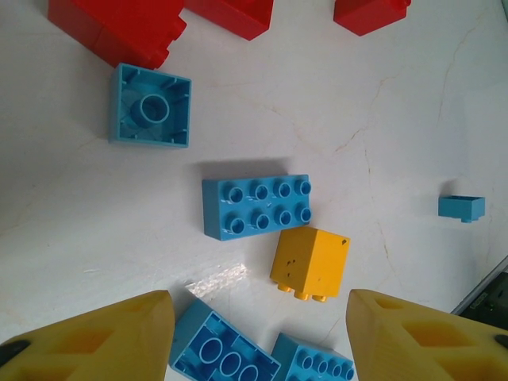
In Hebrew reading order, which of the large red brick @ 119,28 or the blue oblong eight-stud brick @ 255,206 would be read first? The blue oblong eight-stud brick.
If the image were flipped so that left becomes right, which side of the yellow-orange cube-shaped brick @ 309,262 would the blue square brick @ 151,105 be on, left or right? Right.
To bring the camera into contact with one of the blue oblong eight-stud brick @ 255,206 or the small blue brick @ 461,208, which needs less travel? The blue oblong eight-stud brick.
If you're looking at the blue oblong eight-stud brick @ 255,206 in the image and want to look at the blue square brick @ 151,105 next, which way do you shift your gaze, right or left? Left.
Reading the picture as a north-up map, is the large red brick @ 119,28 further south than the small blue brick @ 461,208? No.
To bring the small blue brick @ 461,208 to the middle of the view, should the image content be dragged left or right? Left.
